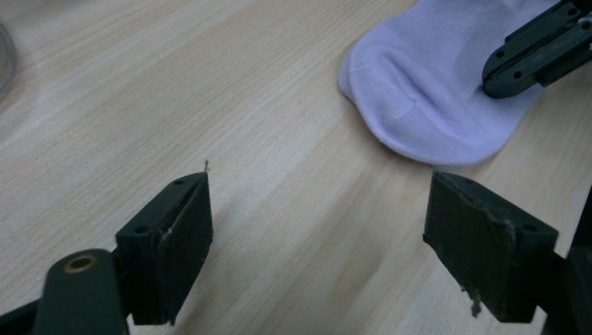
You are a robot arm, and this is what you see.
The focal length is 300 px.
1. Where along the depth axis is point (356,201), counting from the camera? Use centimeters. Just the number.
12.2
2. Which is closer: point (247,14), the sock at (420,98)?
sock at (420,98)
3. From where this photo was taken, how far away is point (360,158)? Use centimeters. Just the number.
13.2
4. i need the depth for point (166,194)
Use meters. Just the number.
0.076
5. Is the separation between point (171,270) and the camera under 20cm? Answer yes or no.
Yes
